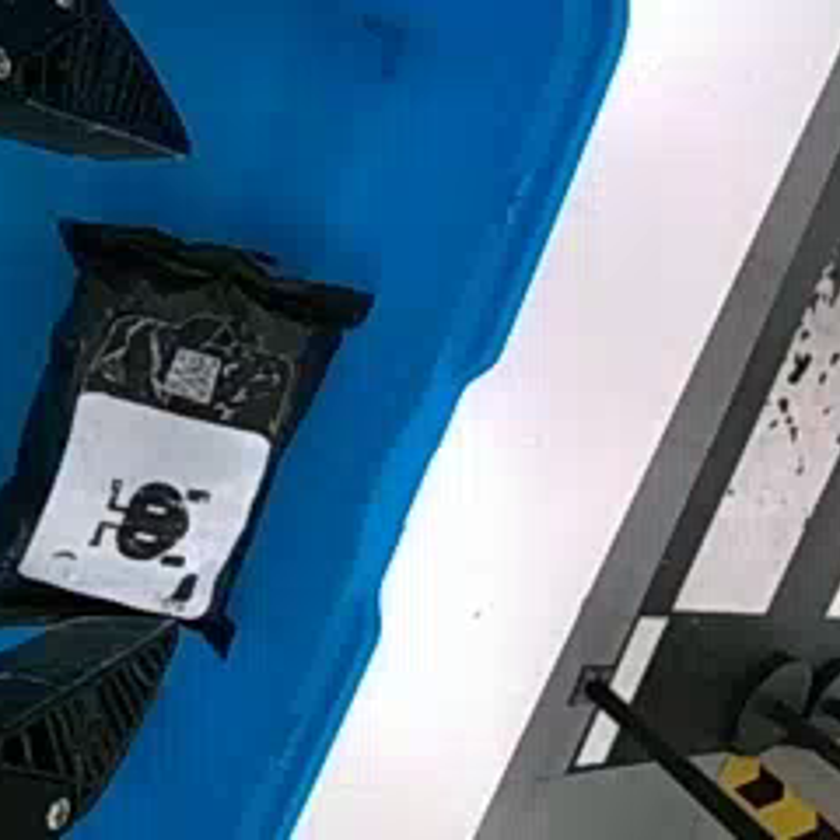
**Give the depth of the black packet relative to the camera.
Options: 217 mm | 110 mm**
217 mm

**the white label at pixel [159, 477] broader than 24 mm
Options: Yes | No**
Yes

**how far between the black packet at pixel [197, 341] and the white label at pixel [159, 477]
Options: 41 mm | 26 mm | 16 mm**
41 mm

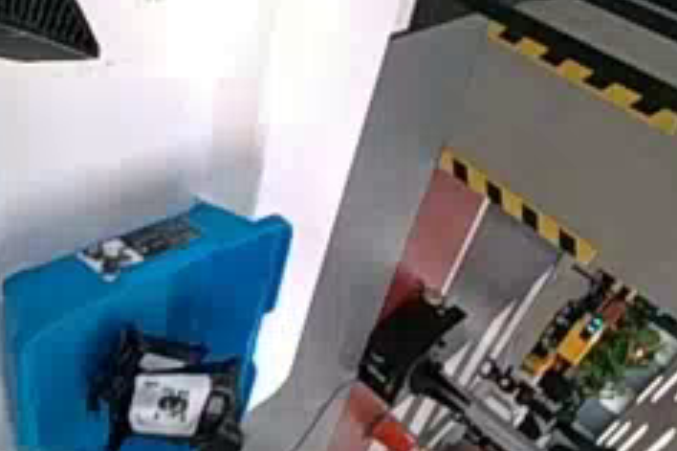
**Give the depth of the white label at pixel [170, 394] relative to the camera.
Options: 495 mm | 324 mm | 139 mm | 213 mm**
495 mm

